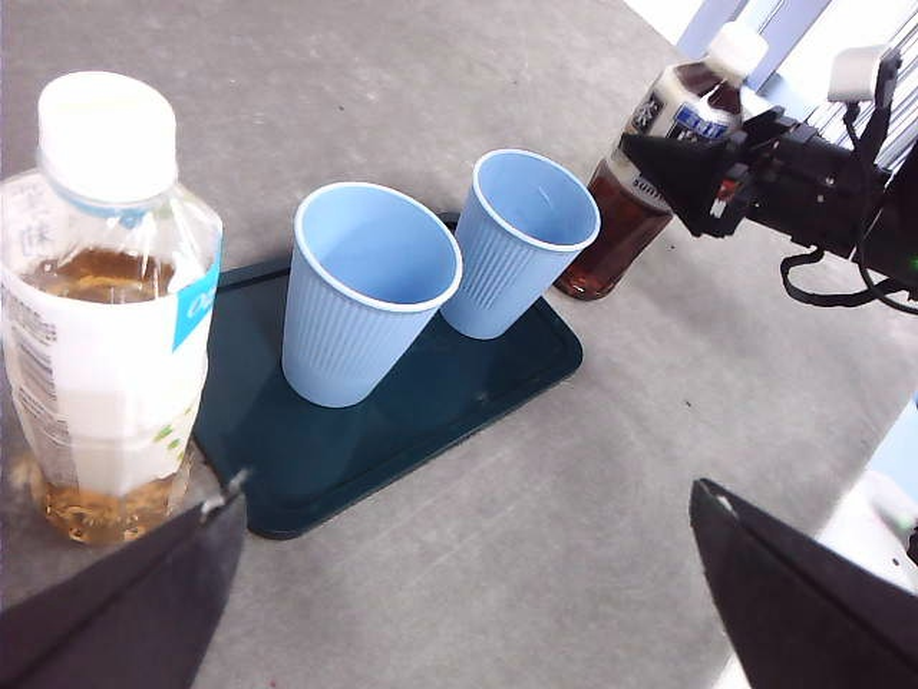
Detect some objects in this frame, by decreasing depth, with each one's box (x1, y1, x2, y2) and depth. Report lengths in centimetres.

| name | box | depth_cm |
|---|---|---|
| light blue cup | [442, 149, 600, 339] | 44.6 |
| light blue cup | [281, 182, 462, 408] | 37.0 |
| dark tray | [195, 258, 582, 538] | 35.5 |
| clear plastic bottle | [0, 72, 222, 543] | 17.9 |

